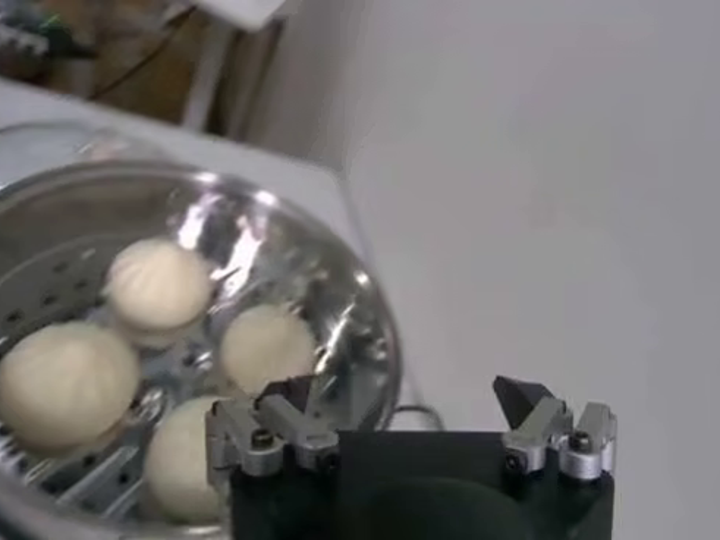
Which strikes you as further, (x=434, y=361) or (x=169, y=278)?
(x=434, y=361)

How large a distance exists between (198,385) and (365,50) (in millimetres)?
844

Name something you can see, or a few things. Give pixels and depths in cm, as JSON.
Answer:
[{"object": "steamer", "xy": [348, 279], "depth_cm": 43.1}, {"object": "baozi", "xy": [160, 283], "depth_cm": 37.4}]

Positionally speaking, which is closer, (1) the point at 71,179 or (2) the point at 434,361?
(1) the point at 71,179

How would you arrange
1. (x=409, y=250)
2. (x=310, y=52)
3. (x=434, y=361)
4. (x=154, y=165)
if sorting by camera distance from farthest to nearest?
(x=310, y=52) > (x=409, y=250) > (x=434, y=361) > (x=154, y=165)

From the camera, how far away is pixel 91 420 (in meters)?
0.297

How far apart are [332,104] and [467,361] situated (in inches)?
29.01

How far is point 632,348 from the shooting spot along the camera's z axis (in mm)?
416

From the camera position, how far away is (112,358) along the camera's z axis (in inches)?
12.22

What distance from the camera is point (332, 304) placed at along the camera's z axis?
0.439 m

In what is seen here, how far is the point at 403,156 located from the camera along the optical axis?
80.7 centimetres

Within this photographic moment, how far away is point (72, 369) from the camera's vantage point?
292 mm

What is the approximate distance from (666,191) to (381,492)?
39.9 cm

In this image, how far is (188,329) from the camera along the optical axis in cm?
39.2

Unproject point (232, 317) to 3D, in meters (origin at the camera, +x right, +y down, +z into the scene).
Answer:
(-0.108, 0.041, 0.418)

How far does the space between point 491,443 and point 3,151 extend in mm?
725

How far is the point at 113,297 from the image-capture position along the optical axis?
375mm

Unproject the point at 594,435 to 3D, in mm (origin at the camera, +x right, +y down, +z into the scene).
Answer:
(75, 53, 150)
